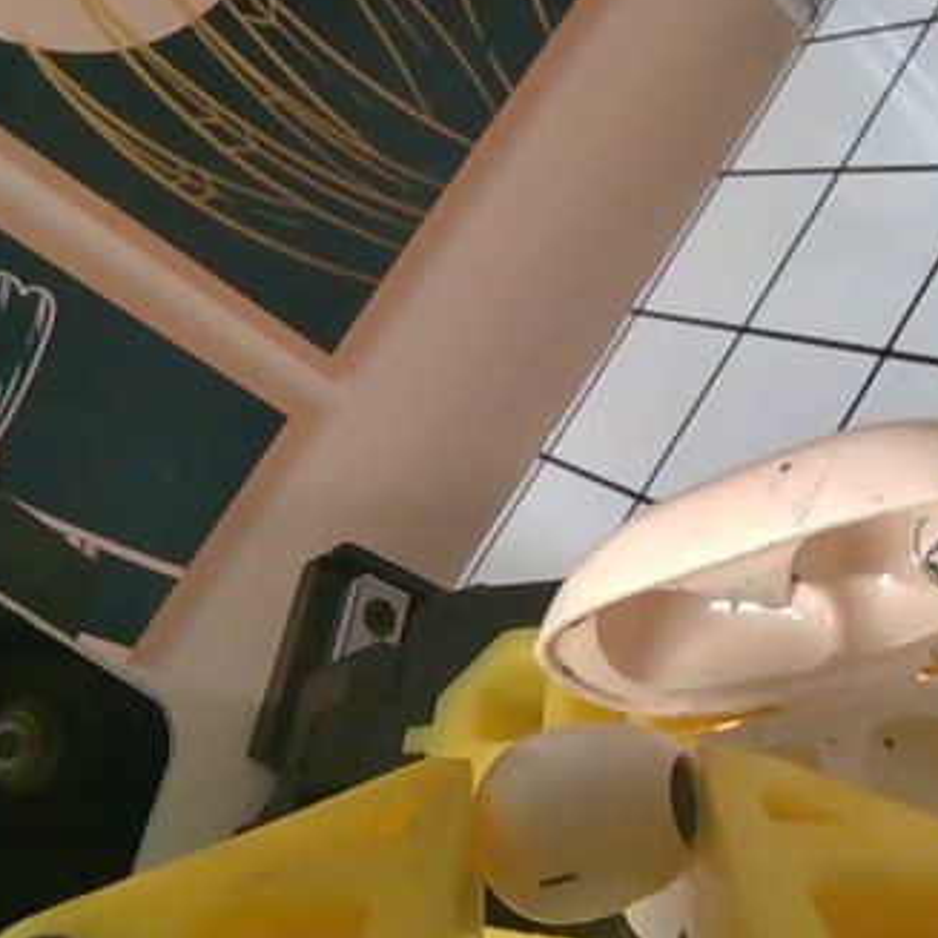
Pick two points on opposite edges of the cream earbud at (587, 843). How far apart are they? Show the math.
Actual size: about 1.5 cm
Endpoints: (583, 727), (591, 922)
Apparent size = sqrt((591 - 583)^2 + (922 - 727)^2) = 195 px
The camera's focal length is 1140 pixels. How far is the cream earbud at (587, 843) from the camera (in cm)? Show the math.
Distance from the camera = focal length * actual size / apparent size = 1140 * 1.5 / 195 = 8.8 cm
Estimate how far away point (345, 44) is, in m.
0.645
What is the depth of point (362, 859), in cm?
7.3
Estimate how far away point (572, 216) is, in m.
0.727
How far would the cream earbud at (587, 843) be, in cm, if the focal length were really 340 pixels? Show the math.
Distance from the camera = focal length * actual size / apparent size = 340 * 1.5 / 195 = 2.6 cm
